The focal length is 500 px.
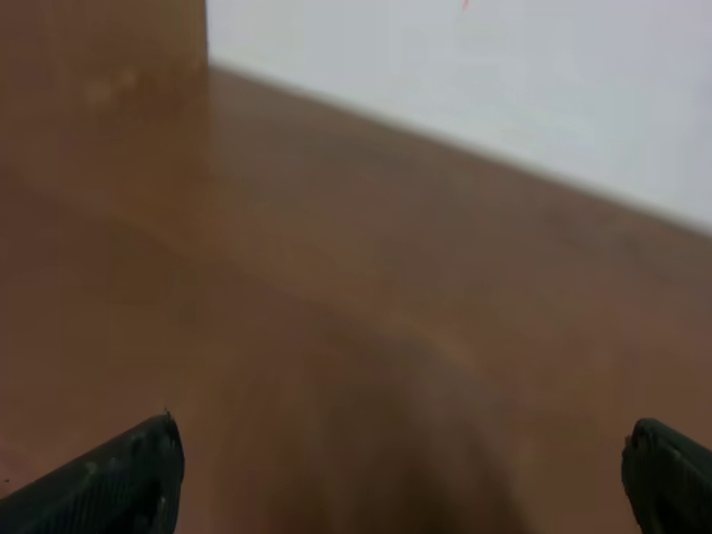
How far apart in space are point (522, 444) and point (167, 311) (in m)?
0.250

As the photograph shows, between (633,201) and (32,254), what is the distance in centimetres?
59.6

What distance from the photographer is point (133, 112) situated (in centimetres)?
59.3

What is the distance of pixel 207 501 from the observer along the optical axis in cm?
25.5

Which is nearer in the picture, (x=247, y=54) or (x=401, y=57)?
(x=401, y=57)

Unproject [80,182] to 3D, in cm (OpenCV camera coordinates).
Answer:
(-24.4, -7.5, 46.6)

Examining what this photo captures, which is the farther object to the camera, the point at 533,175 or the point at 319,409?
the point at 533,175

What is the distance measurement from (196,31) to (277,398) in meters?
0.599

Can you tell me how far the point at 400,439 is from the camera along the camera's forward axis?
0.954ft

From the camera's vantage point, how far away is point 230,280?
0.384 m

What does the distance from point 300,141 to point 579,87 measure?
0.321 metres

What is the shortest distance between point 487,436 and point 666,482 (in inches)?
9.24

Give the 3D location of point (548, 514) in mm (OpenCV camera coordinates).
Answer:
(106, 136, 261)

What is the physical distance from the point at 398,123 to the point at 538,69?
7.46 inches

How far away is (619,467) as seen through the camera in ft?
0.943

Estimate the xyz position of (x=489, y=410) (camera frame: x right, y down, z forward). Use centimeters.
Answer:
(8.6, 9.3, 31.3)

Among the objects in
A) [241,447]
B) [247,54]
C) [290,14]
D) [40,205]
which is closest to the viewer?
[241,447]

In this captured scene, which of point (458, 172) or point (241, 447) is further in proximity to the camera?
point (458, 172)

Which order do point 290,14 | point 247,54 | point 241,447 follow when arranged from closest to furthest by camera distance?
point 241,447
point 290,14
point 247,54

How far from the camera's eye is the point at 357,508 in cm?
25.7

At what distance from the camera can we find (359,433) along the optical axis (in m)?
0.292

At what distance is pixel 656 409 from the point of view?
326 millimetres

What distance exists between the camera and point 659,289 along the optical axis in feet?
1.436
